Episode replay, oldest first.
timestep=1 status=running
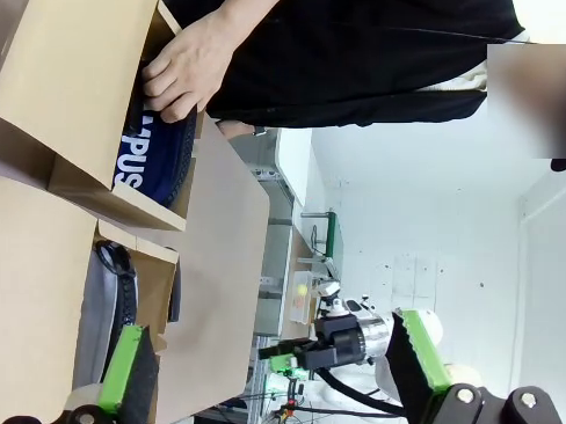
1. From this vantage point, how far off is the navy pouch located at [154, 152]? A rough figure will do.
50 cm
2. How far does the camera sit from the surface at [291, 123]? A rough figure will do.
90 cm
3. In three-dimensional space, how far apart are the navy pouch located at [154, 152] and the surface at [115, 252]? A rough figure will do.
15 cm
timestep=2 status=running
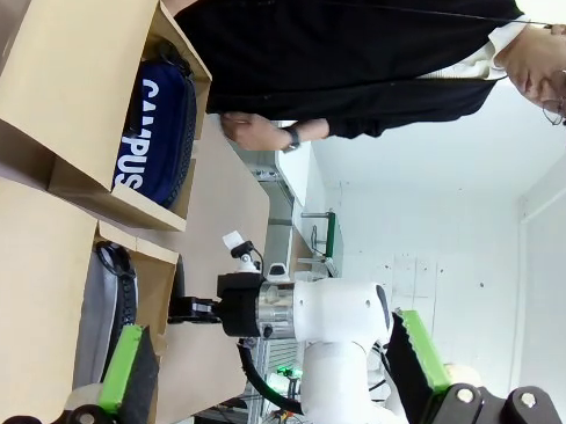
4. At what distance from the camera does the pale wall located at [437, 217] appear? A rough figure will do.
401 cm
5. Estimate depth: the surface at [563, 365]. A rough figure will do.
241 cm
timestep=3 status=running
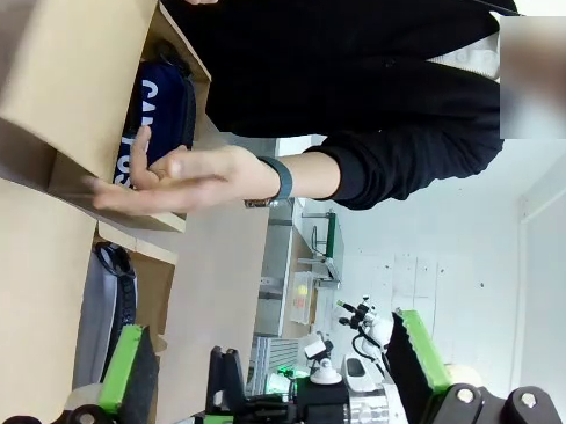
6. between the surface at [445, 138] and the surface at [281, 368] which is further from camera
the surface at [281, 368]
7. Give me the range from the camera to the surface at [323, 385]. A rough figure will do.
49 cm
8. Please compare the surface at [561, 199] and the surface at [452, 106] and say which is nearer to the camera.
the surface at [452, 106]
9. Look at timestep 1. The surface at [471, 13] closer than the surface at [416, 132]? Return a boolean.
true
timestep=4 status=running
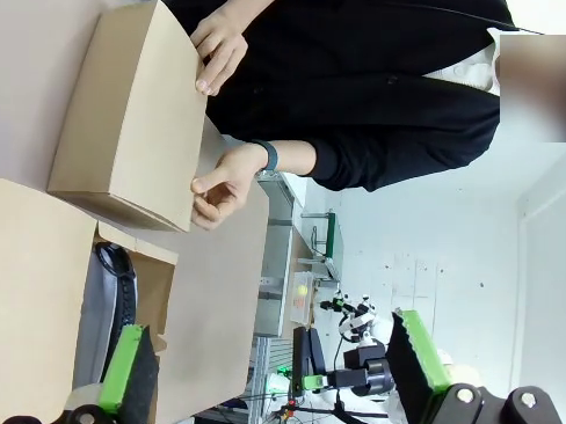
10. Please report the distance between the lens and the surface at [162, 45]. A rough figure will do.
44 cm
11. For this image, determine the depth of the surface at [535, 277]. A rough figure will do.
325 cm
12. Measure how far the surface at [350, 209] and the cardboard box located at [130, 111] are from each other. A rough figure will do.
397 cm
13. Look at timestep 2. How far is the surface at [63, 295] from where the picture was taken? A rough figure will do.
32 cm
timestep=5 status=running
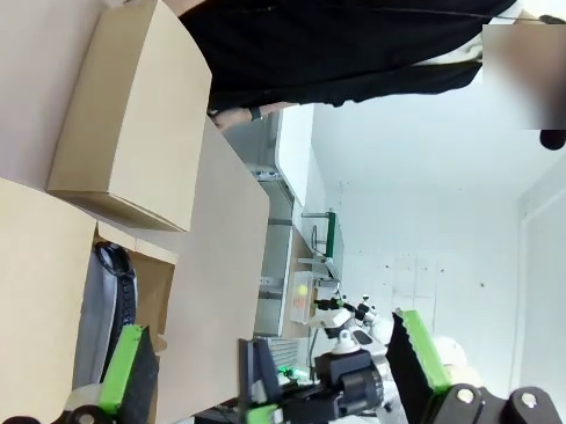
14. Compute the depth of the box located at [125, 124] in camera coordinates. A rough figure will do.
39 cm
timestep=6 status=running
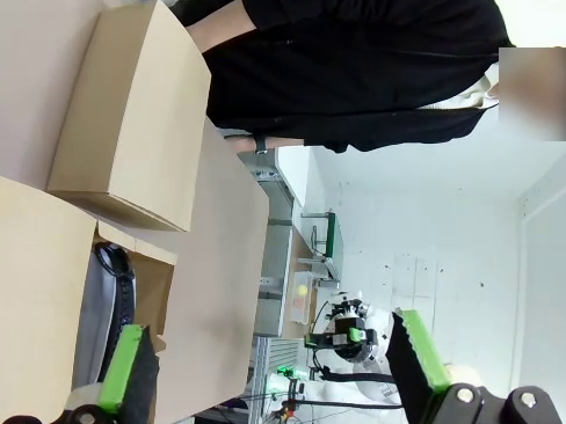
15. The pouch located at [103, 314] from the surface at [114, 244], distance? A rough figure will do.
7 cm
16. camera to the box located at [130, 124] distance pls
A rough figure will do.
40 cm
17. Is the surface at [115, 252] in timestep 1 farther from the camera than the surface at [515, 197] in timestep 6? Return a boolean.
false
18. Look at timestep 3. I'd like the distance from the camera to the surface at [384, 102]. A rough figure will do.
68 cm
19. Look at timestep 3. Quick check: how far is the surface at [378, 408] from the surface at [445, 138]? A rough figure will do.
43 cm
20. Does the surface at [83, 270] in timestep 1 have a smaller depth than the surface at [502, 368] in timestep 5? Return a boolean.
true
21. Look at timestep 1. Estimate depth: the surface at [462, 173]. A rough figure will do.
361 cm
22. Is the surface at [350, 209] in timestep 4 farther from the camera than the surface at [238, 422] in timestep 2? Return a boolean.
true
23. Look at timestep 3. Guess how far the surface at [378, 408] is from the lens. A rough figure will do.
47 cm
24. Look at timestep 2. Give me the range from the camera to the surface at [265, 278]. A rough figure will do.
60 cm
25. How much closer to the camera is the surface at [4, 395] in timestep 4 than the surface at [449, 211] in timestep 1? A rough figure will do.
375 cm
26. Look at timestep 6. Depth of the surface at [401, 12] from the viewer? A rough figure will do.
68 cm
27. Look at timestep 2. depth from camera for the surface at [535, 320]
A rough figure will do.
309 cm
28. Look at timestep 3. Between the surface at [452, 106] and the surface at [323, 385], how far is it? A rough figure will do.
47 cm
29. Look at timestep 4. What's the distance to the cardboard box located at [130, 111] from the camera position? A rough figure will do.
40 cm
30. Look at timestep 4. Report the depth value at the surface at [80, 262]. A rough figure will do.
34 cm
